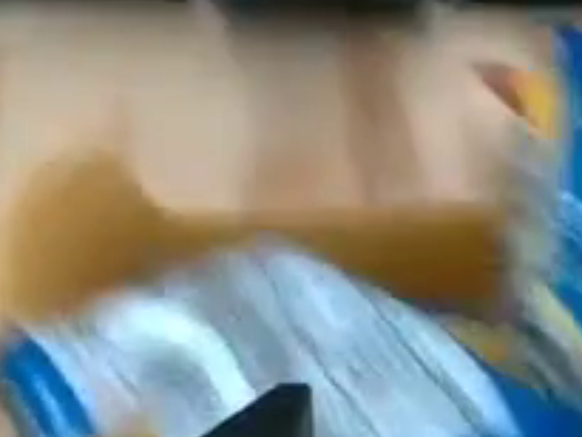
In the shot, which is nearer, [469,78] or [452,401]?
[452,401]

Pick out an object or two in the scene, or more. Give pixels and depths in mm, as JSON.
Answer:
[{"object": "orange tray", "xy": [24, 239], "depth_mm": 274}]

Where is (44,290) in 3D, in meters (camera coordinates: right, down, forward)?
(-0.071, 0.022, 0.278)

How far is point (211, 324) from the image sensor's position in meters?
0.225

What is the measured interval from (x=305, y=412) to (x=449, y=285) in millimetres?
225

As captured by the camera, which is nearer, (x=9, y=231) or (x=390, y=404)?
(x=390, y=404)

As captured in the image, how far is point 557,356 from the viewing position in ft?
0.672

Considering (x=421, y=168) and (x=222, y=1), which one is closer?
(x=421, y=168)

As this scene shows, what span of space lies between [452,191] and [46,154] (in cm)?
17.9

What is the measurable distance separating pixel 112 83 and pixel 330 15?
0.123 metres

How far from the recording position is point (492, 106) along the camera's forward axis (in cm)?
44.4

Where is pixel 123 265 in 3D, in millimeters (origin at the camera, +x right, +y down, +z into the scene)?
(-54, 16, 309)

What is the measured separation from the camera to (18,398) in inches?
8.75

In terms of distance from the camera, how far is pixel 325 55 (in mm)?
472

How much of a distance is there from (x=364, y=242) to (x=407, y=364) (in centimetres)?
10.4

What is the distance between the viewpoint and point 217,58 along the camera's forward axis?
46.9 cm

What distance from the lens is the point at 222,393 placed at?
210 mm

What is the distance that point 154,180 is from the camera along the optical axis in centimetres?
40.6
